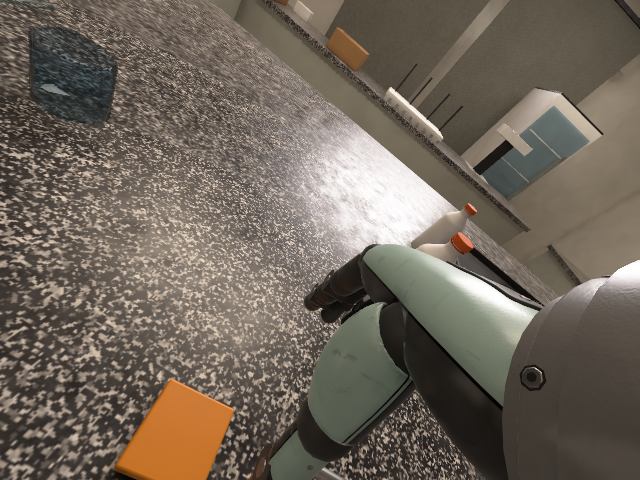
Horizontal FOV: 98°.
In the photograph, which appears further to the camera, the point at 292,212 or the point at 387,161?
the point at 387,161

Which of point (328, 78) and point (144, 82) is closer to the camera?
point (144, 82)

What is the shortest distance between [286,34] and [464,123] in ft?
8.883

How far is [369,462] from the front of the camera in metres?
0.363

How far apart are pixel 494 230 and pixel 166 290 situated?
3460 mm

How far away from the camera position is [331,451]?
9.3 centimetres

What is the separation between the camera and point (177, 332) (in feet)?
1.075

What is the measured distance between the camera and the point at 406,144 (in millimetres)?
2836

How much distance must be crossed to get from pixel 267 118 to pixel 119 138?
1.549 feet

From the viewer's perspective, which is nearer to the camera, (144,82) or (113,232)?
(113,232)

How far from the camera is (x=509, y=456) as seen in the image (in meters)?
0.047

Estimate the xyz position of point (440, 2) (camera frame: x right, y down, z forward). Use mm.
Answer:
(1434, -2826, 3332)

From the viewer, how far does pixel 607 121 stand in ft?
12.200

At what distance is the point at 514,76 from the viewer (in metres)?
3.527

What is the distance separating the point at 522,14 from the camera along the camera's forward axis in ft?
10.560

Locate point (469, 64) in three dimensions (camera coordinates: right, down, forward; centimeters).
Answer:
(190.7, -223.8, 357.2)

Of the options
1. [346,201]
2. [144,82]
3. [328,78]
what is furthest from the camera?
[328,78]

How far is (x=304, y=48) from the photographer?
260.9cm

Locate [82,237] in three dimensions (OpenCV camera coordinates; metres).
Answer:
(-0.282, -0.003, 0.333)

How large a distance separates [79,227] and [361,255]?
1.203 feet

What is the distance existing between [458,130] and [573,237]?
259.6 centimetres

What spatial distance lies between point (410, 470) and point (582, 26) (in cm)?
480.3

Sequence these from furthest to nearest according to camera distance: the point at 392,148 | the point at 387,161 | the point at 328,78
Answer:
1. the point at 392,148
2. the point at 328,78
3. the point at 387,161
